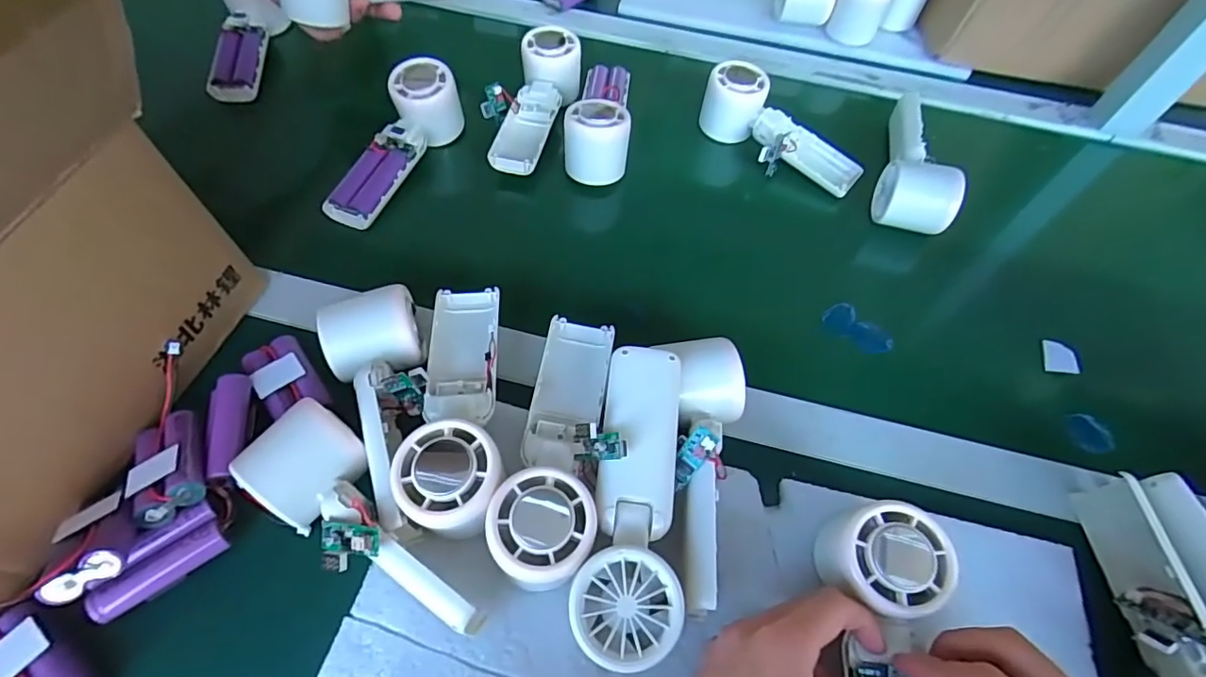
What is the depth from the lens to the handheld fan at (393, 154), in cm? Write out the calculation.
Opposite edges: (445, 63), (359, 230)
Actual size across the line of sight ≈ 16.1 cm
Size in the image = √((445 − 359)² + (230 − 63)²) = 188 px
Focal length ≈ 550 px
Distance from the camera = focal length × actual size / size in the image = 550 × 16.1 / 188 = 47.1 cm
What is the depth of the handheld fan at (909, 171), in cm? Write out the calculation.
Opposite edges: (916, 92), (885, 226)
Actual size across the line of sight ≈ 12.5 cm
Size in the image = √((916 − 885)² + (226 − 92)²) = 138 px
Distance from the camera = focal length × actual size / size in the image = 550 × 12.5 / 138 = 49.8 cm
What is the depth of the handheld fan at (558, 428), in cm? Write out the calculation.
Opposite edges: (611, 325), (523, 588)
Actual size across the line of sight ≈ 16.2 cm
Size in the image = √((611 − 523)² + (588 − 325)²) = 277 px
Distance from the camera = focal length × actual size / size in the image = 550 × 16.2 / 277 = 32.2 cm
